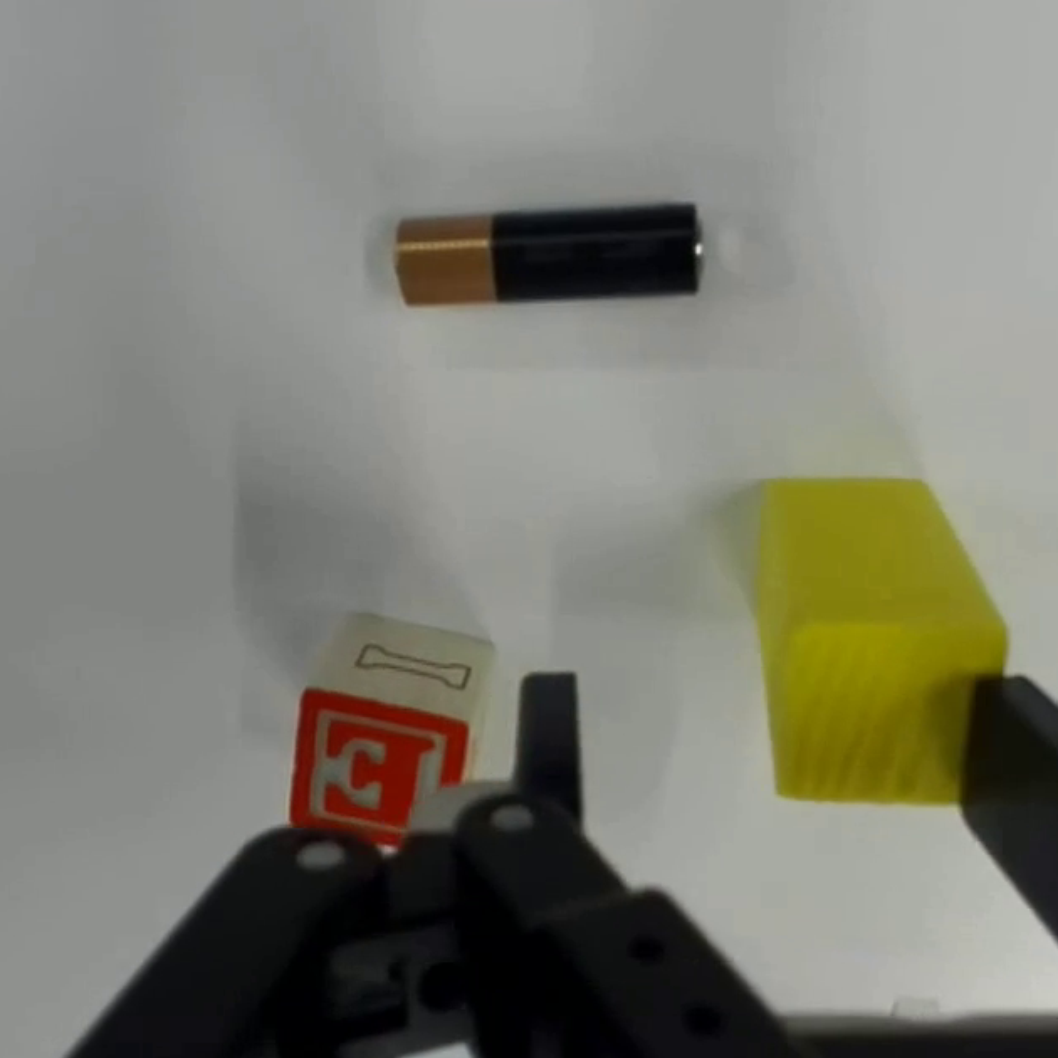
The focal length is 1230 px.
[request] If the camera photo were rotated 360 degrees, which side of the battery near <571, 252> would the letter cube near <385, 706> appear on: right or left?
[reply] left
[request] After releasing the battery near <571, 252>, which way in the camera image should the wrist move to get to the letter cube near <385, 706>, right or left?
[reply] left
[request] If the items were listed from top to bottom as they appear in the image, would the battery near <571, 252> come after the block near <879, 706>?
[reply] no
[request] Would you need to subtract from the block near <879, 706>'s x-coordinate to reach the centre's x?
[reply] yes
